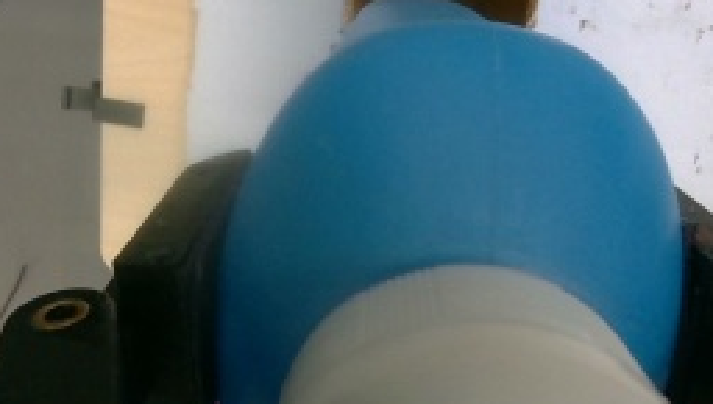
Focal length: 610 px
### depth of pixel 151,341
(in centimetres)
7.4 cm

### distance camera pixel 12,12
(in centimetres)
114.5 cm

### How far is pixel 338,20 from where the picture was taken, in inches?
18.7 in

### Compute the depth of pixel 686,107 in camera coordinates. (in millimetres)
476 mm

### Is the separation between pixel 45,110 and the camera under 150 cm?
yes

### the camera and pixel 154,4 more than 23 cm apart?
yes

